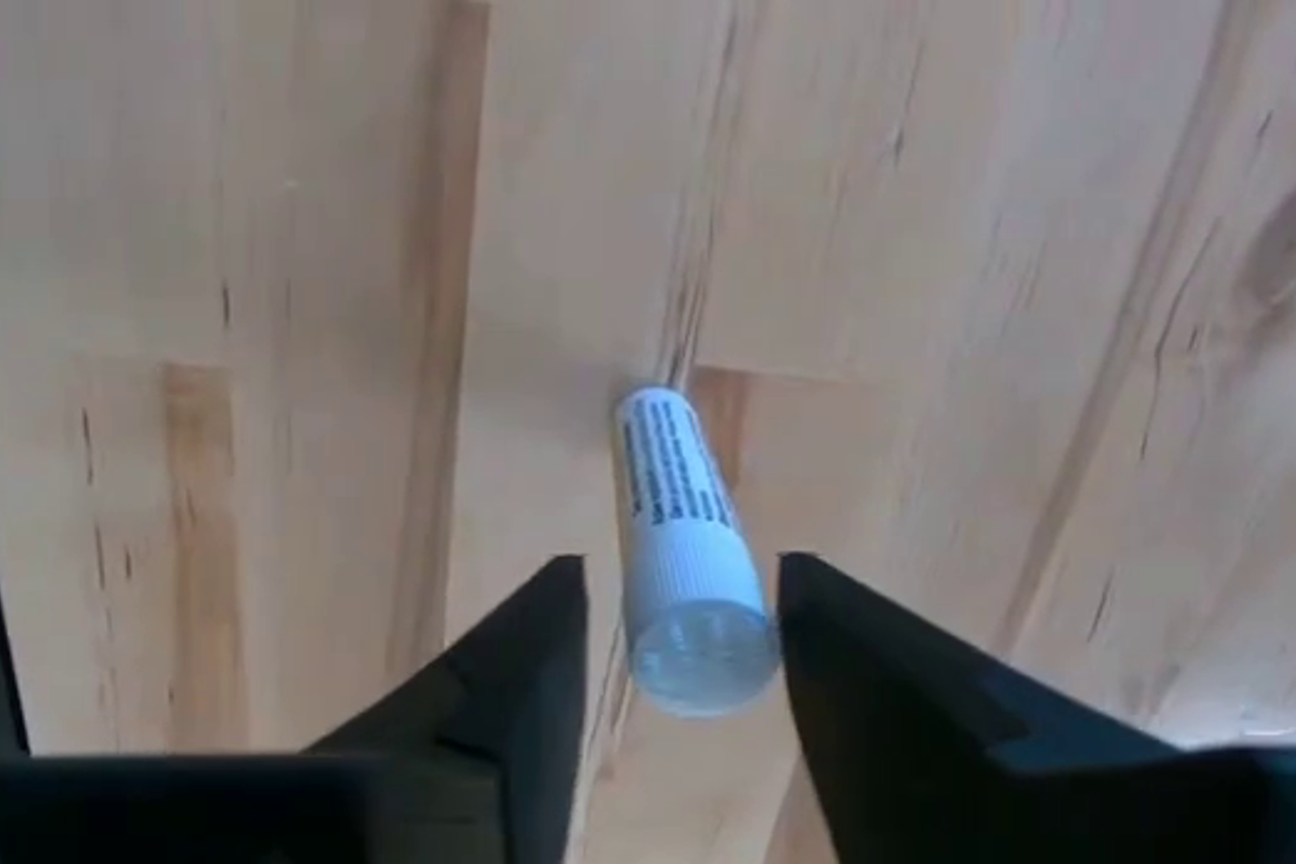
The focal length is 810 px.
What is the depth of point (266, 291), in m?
0.148
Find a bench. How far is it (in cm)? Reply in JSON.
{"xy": [1001, 249], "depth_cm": 15.0}
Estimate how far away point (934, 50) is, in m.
0.136
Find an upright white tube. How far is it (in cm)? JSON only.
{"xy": [684, 547], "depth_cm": 10.3}
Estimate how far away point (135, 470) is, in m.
0.161
